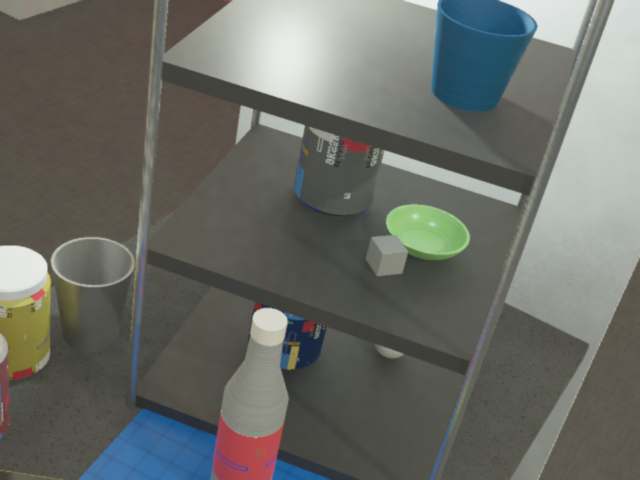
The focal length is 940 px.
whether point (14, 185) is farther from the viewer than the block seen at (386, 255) Yes.
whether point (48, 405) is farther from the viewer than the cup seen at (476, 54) Yes.
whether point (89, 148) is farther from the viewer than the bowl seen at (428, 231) Yes.
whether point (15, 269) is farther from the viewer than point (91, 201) No.
